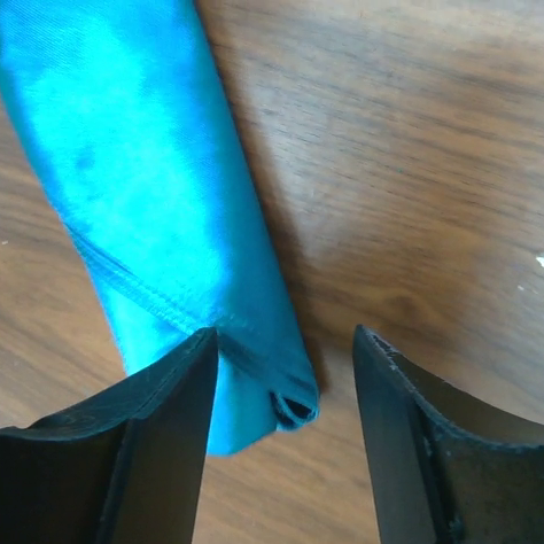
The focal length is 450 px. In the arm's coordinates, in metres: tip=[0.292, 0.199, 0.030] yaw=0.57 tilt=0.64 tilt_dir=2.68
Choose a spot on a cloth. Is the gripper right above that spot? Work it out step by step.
Cloth: pixel (109, 85)
Spot straight below the gripper: (290, 329)
Error right in the image ≈ -0.052 m
Error up in the image ≈ 0.078 m
Image right, in the arm's axes = (cos(yaw), sin(yaw)) = (cos(0.57), sin(0.57)) = (0.842, 0.540)
Image up, in the arm's axes = (-sin(yaw), cos(yaw)) = (-0.540, 0.842)
Move = error right × image right + error up × image up = -0.052 × (0.842, 0.540) + 0.078 × (-0.540, 0.842) = (-0.086, 0.038) m
Goal = tip + move = (0.292, 0.199) + (-0.086, 0.038) = (0.206, 0.237) m
Distance to move = √((-0.086)² + 0.038²) = 0.094 m
Lined up (within 0.02 m)? 0.094 ≥ 0.02, so no
